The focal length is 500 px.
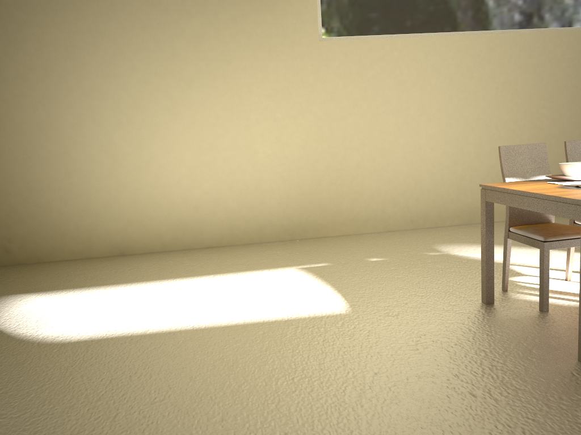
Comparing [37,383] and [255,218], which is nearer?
[37,383]

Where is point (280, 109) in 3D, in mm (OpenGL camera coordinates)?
(-117, 1201, -5590)

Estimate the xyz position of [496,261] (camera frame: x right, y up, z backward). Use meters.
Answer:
(1.77, -0.38, -4.33)

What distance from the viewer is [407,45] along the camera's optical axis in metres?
5.67

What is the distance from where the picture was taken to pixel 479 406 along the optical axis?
2.10m

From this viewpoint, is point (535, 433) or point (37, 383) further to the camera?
point (37, 383)

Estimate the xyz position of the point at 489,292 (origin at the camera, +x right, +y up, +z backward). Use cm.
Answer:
(131, -49, -329)

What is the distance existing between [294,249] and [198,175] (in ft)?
4.42

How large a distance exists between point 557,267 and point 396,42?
3013 mm

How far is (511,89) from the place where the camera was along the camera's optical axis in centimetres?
591

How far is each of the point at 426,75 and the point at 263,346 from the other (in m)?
4.11

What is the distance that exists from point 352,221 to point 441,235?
1.01 m

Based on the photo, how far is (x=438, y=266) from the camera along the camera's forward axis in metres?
4.31

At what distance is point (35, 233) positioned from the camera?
5.44 meters

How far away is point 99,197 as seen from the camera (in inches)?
215

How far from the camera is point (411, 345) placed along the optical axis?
2741 mm

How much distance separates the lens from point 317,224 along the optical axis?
5831 mm

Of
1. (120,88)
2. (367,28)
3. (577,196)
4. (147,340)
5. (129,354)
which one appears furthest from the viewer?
(367,28)

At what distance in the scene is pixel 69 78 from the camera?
5.26 metres

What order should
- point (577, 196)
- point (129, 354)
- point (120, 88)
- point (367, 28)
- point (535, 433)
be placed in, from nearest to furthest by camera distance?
point (535, 433) → point (577, 196) → point (129, 354) → point (120, 88) → point (367, 28)

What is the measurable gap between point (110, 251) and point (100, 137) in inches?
49.1

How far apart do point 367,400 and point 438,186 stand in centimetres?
418

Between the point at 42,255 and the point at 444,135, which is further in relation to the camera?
the point at 444,135
